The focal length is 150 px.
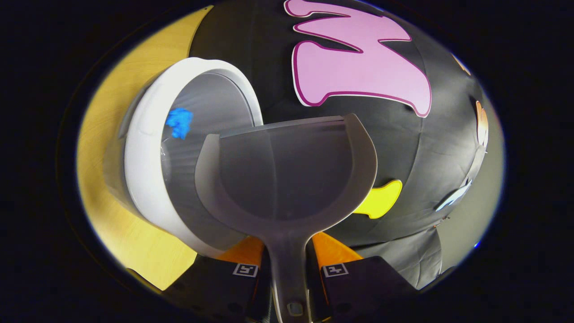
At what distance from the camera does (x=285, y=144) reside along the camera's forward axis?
174 mm

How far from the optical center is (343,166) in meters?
0.155

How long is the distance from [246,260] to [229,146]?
154 mm

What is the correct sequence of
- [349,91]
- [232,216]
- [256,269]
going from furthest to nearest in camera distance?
1. [349,91]
2. [232,216]
3. [256,269]

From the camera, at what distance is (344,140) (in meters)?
0.165

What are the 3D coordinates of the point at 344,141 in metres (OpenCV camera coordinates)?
(0.069, -0.032, 0.164)

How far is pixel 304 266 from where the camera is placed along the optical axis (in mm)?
78

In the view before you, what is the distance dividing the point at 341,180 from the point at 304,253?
0.095 metres

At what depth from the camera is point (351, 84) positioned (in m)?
0.206

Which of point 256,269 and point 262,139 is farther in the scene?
point 262,139

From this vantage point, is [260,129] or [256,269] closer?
[256,269]

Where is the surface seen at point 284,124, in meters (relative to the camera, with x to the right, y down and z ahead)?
(-0.004, -0.060, 0.180)

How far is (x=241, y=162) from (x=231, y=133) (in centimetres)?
5.3

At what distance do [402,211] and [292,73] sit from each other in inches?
20.91

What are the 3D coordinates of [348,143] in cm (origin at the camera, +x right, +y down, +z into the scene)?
(7.5, -3.0, 16.3)

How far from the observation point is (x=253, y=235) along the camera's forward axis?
0.109 metres

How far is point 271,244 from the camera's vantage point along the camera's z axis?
3.94 inches

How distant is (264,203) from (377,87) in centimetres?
29.7

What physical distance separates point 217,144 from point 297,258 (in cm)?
17.8

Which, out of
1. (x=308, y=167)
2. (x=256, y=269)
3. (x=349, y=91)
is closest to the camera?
(x=256, y=269)

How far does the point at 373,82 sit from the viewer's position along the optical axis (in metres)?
0.192

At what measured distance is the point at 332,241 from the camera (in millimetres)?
101

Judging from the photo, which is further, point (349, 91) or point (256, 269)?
point (349, 91)
